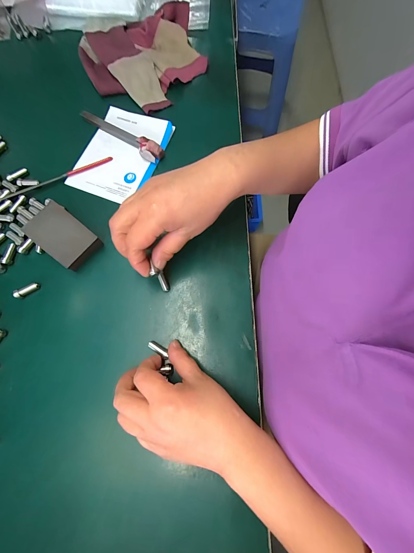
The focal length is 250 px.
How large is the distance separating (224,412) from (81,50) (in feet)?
1.774

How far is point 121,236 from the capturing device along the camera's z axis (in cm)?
24.4

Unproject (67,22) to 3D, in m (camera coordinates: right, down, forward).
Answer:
(-0.240, -0.434, 0.432)

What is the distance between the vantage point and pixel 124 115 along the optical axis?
14.68 inches

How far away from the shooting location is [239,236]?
32.3cm

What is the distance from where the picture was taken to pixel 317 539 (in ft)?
0.652

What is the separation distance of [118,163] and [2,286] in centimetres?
21.6

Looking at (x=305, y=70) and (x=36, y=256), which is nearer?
(x=36, y=256)

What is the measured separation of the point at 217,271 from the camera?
1.011 feet

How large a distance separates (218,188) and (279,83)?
4.210ft

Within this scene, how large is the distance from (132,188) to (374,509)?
38.1 centimetres

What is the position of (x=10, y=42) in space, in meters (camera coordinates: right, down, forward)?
(-0.326, -0.389, 0.419)

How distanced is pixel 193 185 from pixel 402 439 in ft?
0.756

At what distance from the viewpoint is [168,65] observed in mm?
390

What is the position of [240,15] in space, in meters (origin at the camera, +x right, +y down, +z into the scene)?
(0.125, -0.967, 0.935)

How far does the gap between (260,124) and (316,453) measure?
1.499 metres

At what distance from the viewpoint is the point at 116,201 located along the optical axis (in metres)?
0.337

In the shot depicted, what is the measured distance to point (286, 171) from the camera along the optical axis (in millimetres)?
272

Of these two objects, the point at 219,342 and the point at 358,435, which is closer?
the point at 358,435

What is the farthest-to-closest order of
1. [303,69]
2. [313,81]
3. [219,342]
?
[313,81] → [303,69] → [219,342]

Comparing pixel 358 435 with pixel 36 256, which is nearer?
pixel 358 435

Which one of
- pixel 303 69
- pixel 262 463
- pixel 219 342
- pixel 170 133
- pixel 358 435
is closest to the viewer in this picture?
pixel 358 435

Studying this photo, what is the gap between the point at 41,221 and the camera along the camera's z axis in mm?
289
